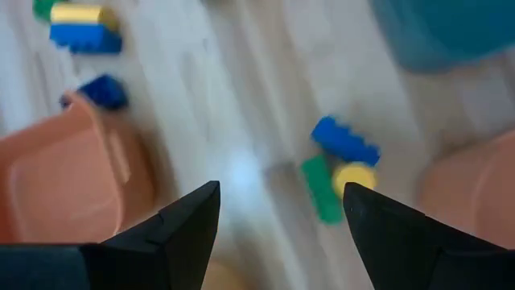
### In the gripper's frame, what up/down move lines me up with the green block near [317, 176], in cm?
down by 5.3

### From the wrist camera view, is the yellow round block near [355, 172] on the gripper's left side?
no

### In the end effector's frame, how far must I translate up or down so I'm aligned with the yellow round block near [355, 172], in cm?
down by 3.7

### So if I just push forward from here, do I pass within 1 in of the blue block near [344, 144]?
no

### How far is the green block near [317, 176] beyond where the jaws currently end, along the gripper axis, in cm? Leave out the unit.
12.2

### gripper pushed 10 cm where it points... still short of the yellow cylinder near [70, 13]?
yes

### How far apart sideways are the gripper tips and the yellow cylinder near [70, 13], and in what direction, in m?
left by 0.224

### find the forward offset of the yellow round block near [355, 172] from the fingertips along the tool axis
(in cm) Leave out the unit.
9.6

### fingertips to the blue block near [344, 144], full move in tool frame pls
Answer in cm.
right by 6.6, down by 2.4, forward by 12.9

